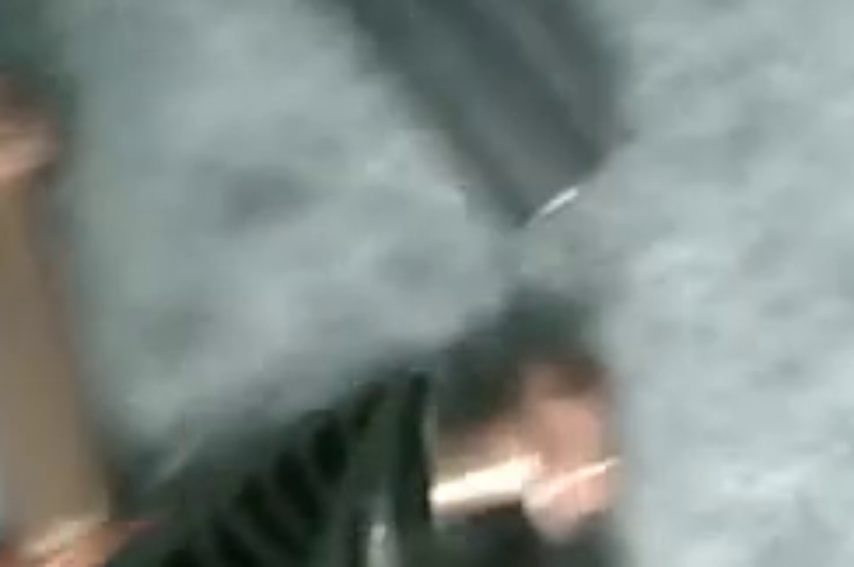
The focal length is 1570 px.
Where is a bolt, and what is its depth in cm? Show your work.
Location: (540, 453)
Opposite edges: (525, 369), (525, 509)
Size in pixels = 509 - 369 = 140 px
Real size ~ 1.5 cm
Distance from the camera = focal length * real size / size in pixels = 1570 * 1.5 / 140 = 16.8 cm
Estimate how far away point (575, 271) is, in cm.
17.5
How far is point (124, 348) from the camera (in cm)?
17.2
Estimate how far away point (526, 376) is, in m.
0.17
